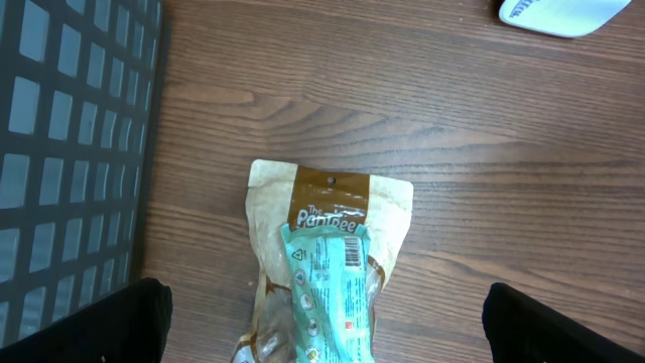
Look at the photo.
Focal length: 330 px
Prompt: Tell me the x, y, z offset in centimetres from the gripper's fingertips to the teal packet, along camera axes x forward, y right, z down.
Response: (17.1, 0.3, 2.2)

